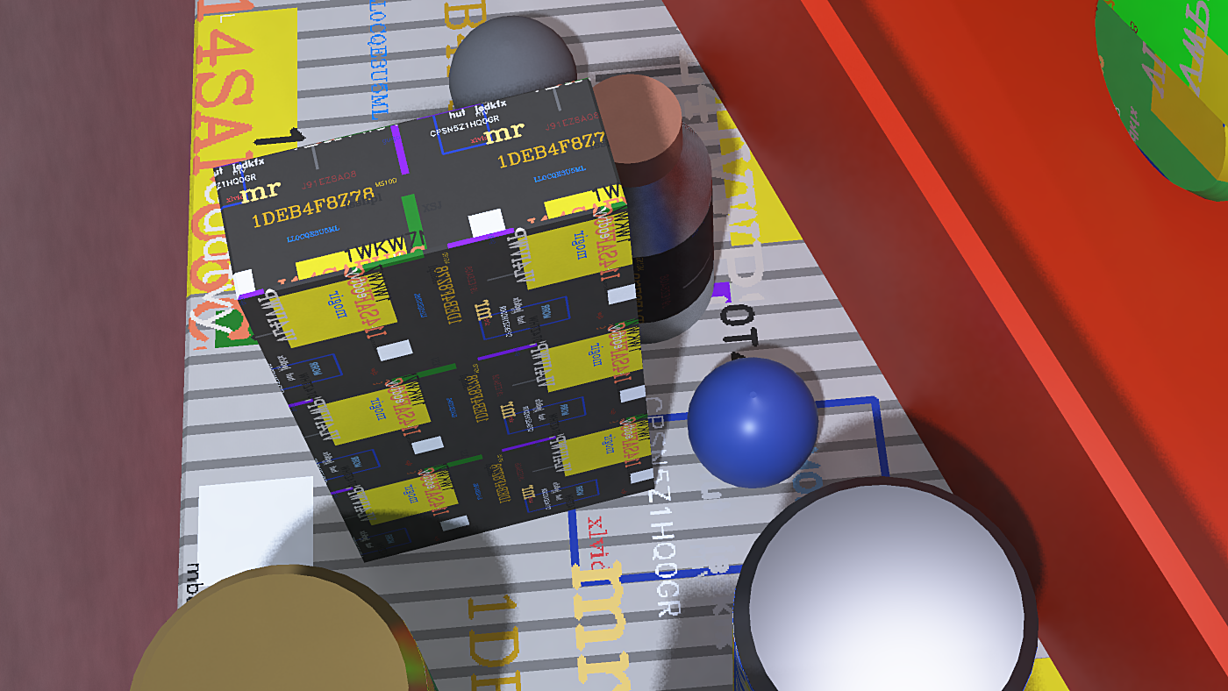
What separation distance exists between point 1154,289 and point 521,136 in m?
0.26

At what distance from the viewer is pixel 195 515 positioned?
62.1cm

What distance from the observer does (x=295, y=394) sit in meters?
0.50

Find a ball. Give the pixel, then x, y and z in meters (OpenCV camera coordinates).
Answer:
[753,423], at (0.041, 0.023, 0.583)

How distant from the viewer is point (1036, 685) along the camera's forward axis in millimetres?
582

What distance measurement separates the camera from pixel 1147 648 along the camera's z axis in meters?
0.50

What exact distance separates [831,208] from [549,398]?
0.12 m

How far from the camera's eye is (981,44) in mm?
680

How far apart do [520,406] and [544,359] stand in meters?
0.03

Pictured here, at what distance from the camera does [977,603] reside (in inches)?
18.89

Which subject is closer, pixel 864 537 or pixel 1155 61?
pixel 864 537

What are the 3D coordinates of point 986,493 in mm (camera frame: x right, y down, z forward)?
(108, 43, 577)

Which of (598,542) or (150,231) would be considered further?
(150,231)

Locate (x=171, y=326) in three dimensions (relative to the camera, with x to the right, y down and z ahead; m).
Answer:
(-0.343, -0.015, 1.540)

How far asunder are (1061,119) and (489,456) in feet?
0.78

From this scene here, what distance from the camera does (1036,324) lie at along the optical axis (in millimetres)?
631

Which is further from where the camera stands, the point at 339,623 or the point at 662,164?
the point at 662,164

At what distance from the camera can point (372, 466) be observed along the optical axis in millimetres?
551
